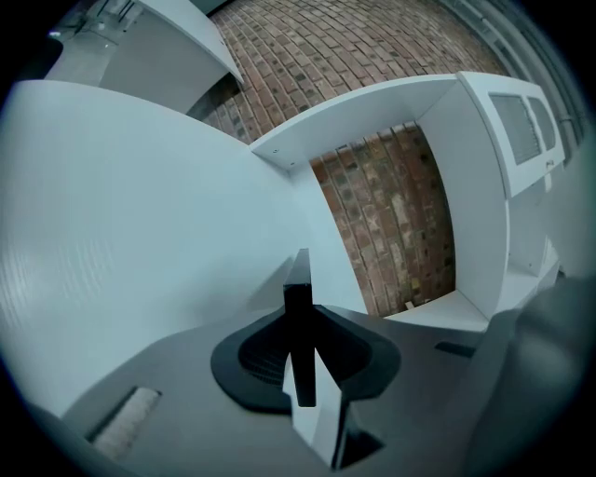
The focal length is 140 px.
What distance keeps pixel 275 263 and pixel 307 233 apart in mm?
221

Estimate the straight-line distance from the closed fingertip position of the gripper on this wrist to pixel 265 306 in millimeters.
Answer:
66

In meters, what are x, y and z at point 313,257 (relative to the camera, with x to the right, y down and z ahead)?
(0.034, 0.057, 0.371)

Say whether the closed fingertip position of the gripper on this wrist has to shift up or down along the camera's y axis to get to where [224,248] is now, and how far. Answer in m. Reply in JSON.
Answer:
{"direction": "up", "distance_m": 0.042}

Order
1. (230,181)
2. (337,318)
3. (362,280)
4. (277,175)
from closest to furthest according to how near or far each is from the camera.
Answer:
(337,318) → (230,181) → (277,175) → (362,280)

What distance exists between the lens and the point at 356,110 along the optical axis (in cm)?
22.6

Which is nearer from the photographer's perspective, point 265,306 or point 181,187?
point 181,187

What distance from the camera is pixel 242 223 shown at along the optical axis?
0.546 feet

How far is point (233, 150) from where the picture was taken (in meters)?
0.196

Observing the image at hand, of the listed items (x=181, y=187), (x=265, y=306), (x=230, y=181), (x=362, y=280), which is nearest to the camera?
(x=181, y=187)

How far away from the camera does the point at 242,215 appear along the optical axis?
6.76 inches

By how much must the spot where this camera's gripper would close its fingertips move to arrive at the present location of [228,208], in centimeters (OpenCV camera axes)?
(-9.1, -8.6, 4.2)

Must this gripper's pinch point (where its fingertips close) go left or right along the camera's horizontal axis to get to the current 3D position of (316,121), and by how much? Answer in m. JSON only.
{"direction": "right", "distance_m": 0.023}

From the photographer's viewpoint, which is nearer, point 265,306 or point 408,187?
point 265,306

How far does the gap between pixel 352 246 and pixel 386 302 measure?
340 millimetres

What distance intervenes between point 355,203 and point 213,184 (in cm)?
49.4

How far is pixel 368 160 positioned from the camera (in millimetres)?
468

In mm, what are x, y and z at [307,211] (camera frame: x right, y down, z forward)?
(25, -85, 484)

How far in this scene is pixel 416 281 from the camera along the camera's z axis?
52.4cm

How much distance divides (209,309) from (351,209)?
0.537 meters

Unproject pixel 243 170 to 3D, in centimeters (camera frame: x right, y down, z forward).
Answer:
(-9.2, -10.5, 20.7)

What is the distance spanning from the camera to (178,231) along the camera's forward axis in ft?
0.295

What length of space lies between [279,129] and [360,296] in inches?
23.88

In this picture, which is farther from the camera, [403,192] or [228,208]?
[403,192]

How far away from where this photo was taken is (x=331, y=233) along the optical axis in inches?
19.26

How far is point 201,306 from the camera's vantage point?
0.087 m

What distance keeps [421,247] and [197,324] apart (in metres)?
0.710
